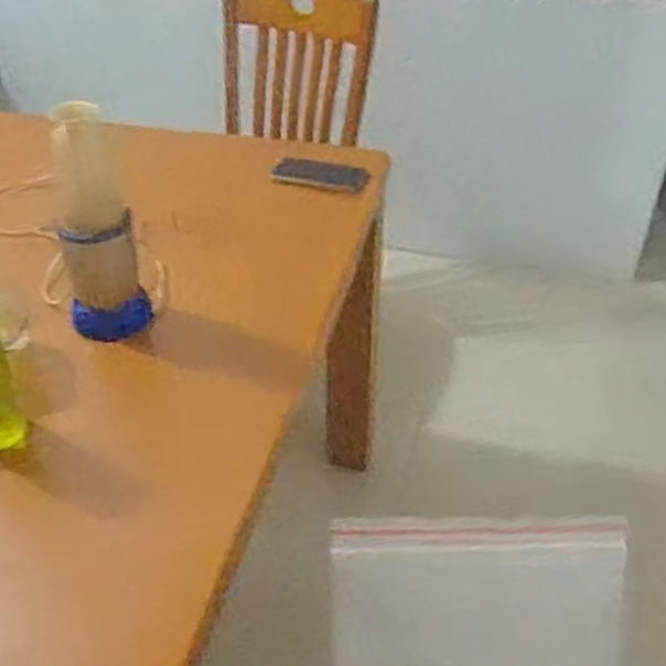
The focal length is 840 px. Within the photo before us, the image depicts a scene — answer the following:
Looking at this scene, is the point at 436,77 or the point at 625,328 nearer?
the point at 625,328

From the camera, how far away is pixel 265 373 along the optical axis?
114.6cm

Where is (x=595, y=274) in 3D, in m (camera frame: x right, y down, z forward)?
(0.686, -0.154, 2.266)

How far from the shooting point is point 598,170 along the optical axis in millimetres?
2137

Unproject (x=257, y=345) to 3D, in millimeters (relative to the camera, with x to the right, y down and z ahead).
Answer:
(-104, 17, 1143)

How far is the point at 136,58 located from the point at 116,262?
170.4cm

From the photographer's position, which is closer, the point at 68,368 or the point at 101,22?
the point at 68,368

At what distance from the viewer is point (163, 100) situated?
2602 millimetres

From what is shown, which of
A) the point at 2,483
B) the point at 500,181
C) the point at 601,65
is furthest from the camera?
the point at 500,181

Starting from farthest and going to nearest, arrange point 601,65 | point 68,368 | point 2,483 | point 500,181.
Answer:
1. point 500,181
2. point 601,65
3. point 68,368
4. point 2,483

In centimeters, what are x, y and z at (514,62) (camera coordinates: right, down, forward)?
(44.3, -66.5, 212.2)

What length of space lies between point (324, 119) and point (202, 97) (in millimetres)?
845

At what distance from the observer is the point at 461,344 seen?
205.1 cm

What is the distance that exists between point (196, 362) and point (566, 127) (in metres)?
1.383

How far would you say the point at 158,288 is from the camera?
45.40 inches

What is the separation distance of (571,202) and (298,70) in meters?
0.813

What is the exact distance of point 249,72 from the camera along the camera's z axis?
73.86 inches

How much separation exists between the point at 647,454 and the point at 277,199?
1111 mm

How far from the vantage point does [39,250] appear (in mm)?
1198

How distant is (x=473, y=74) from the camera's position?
85.52 inches

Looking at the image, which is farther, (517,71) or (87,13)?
(87,13)

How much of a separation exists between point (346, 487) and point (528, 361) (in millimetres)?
602

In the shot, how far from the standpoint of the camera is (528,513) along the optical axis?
1776 mm
